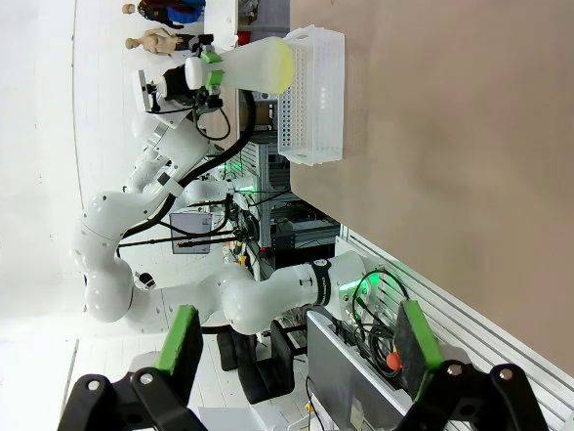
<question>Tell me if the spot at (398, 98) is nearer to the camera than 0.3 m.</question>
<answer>no</answer>
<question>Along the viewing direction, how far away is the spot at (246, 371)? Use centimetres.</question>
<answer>241.9 cm</answer>
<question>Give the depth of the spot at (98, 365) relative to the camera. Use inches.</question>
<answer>121.3 in</answer>
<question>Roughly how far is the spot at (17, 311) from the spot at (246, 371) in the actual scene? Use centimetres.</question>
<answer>363.1 cm</answer>
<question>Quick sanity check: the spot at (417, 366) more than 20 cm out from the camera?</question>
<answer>no</answer>
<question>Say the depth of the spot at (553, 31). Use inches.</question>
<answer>10.2 in</answer>
